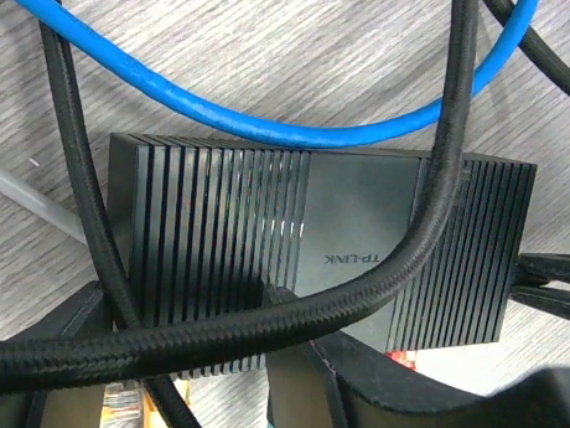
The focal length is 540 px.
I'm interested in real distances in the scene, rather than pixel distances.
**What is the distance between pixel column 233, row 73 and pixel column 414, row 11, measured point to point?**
It's about 0.07 metres.

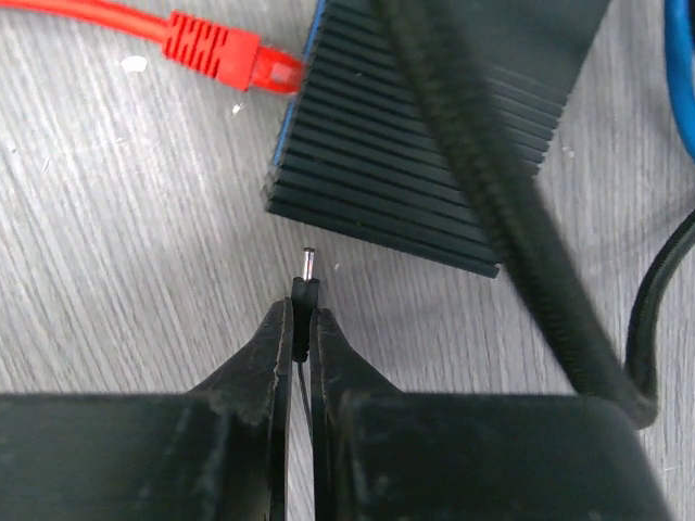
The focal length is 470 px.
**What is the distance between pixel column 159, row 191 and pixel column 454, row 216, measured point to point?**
It's about 0.08 metres.

